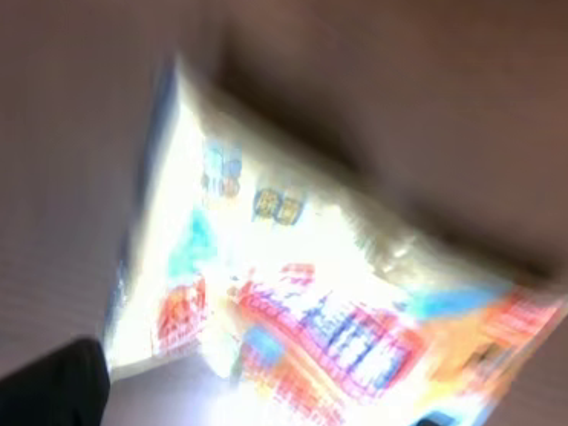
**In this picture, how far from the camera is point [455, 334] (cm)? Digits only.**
27

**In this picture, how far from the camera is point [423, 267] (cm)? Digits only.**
26

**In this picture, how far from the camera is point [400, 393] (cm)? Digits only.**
27

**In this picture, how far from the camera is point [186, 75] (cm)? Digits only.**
25

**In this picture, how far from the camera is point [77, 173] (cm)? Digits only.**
26

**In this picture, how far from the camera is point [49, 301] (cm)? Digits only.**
27

